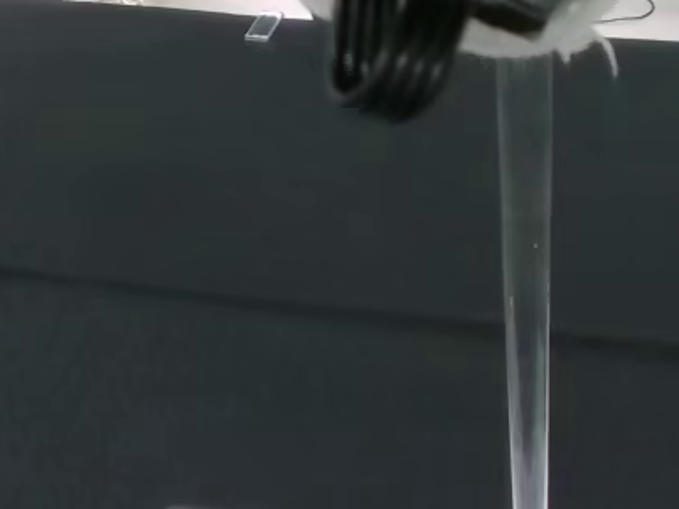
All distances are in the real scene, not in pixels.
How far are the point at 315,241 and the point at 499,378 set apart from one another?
0.143m

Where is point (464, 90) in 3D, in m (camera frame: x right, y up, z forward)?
(0.085, 0.113, 0.708)

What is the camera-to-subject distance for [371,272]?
0.550 metres

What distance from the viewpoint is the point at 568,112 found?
0.680 meters

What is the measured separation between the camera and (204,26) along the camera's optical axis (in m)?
0.798

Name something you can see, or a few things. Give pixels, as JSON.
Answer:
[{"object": "rod", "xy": [526, 349]}]

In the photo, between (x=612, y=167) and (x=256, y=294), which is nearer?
(x=256, y=294)

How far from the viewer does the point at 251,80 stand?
727 mm

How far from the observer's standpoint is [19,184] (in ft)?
2.055

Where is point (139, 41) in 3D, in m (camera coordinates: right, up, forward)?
(-0.149, 0.158, 0.780)

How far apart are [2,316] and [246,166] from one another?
0.180 meters

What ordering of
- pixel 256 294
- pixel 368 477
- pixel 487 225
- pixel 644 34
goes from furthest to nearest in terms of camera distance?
pixel 644 34 > pixel 487 225 > pixel 256 294 > pixel 368 477

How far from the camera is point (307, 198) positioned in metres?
0.608

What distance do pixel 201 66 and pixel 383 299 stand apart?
292mm

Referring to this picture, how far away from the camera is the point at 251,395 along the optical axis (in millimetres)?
478

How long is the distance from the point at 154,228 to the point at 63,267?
0.056m

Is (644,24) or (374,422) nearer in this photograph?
(374,422)

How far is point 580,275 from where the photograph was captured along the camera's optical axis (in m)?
0.542
